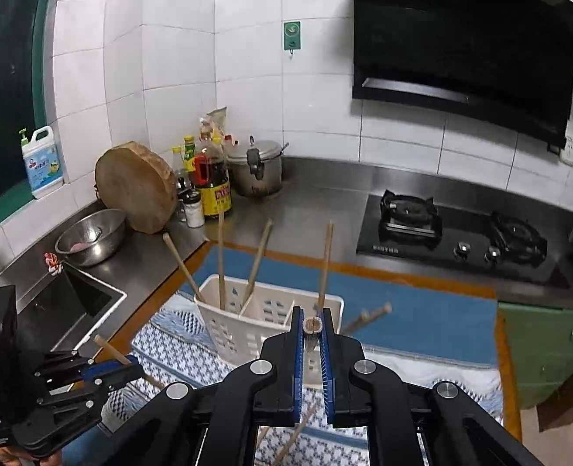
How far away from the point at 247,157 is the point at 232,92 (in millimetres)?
414

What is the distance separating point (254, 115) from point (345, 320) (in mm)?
964

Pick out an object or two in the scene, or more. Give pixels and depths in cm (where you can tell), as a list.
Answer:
- round wooden chopping board (136, 187): 75.2 cm
- bench (309, 222): 86.0 cm
- black gas hob (461, 235): 76.0 cm
- steel bowl (90, 237)

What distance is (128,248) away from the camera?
773 millimetres

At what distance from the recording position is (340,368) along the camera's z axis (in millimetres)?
76

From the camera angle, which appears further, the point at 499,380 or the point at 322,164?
the point at 322,164

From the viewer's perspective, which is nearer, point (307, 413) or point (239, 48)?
point (307, 413)

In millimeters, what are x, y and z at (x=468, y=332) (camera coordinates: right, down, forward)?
(343, 185, 397)

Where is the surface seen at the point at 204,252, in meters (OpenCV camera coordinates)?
(-0.229, 0.052, 0.721)

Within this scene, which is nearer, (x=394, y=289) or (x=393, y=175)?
(x=394, y=289)

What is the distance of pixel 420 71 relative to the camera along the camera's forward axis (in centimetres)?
72.2

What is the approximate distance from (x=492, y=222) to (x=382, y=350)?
2.390 ft

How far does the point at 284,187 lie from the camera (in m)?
1.131

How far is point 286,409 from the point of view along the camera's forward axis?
6.0 cm

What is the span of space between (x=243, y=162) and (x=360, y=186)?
18.89 inches

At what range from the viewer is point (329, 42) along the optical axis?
0.841m

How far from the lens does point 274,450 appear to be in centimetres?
27.5

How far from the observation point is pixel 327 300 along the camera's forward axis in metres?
0.337
